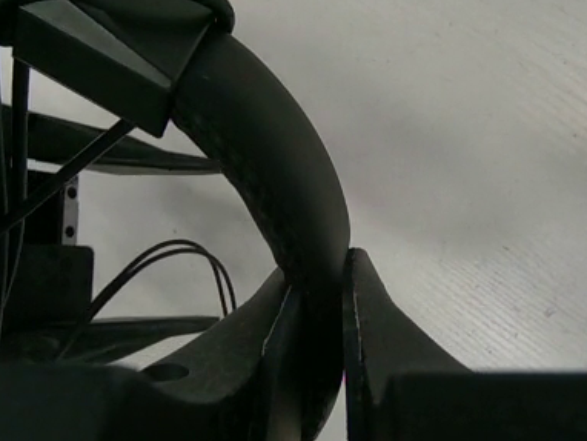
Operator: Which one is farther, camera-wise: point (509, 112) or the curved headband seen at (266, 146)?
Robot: point (509, 112)
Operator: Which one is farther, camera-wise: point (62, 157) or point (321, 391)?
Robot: point (62, 157)
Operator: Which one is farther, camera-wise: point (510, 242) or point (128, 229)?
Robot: point (128, 229)
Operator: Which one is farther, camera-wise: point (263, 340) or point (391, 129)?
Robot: point (391, 129)
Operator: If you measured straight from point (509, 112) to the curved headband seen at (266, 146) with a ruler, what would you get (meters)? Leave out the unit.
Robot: 0.242
